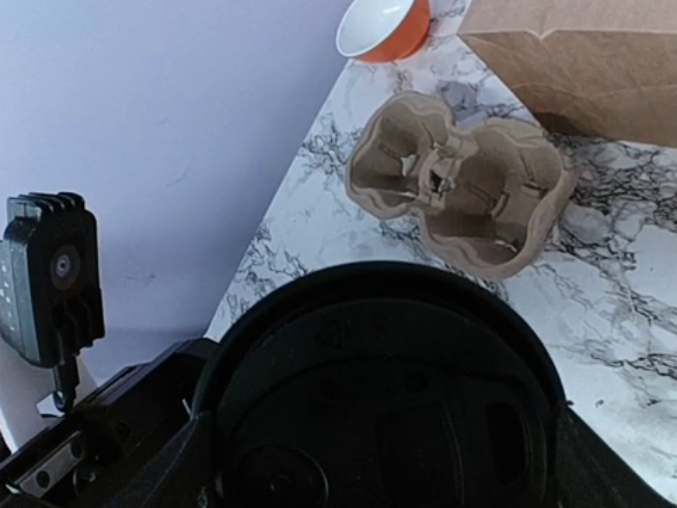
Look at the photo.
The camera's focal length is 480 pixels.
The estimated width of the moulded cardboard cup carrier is 0.10 metres.
